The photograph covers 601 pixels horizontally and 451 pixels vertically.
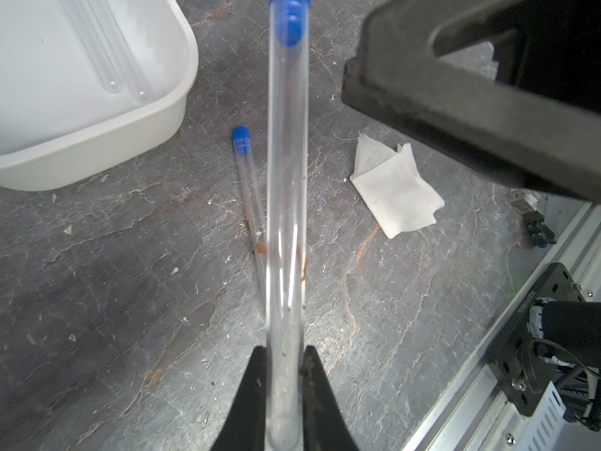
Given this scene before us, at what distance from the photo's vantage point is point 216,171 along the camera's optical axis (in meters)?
0.215

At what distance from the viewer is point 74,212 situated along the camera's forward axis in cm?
16.7

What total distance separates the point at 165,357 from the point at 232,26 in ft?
0.970

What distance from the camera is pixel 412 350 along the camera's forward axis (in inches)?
10.10

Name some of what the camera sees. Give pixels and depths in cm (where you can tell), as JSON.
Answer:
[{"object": "clear test tube", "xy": [286, 195]}, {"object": "folded white cloth", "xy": [396, 195], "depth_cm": 25.8}]

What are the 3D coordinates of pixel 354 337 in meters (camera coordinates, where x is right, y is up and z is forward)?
(0.047, -0.094, 0.234)

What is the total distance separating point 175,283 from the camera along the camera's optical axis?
18.4cm

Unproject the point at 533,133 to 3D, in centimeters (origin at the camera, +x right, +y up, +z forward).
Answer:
(5.1, 1.9, 5.9)

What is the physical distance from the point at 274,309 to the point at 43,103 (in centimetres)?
22.7

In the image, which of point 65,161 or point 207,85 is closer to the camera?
point 65,161

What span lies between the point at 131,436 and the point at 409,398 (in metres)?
0.227

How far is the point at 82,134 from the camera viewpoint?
0.408 feet

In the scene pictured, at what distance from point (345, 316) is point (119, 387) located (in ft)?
0.584

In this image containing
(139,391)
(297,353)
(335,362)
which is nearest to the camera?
(297,353)

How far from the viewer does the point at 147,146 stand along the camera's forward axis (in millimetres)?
181

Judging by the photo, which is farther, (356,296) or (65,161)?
(356,296)

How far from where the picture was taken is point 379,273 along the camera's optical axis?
26.1cm

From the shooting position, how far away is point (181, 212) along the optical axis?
7.72 inches
